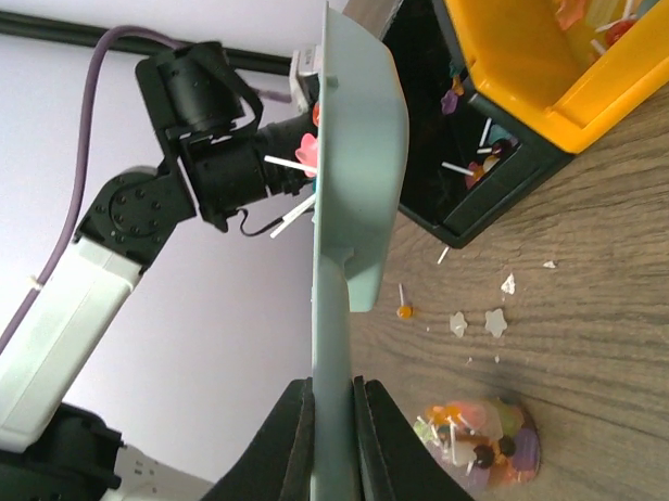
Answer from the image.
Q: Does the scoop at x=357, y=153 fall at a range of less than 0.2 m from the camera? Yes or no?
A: yes
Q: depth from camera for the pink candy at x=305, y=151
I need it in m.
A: 0.337 m
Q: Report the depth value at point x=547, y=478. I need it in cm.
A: 28.3 cm
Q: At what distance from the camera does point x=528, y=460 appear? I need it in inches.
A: 11.3 in
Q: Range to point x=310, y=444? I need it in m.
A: 0.071 m
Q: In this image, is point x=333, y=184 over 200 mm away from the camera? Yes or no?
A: no
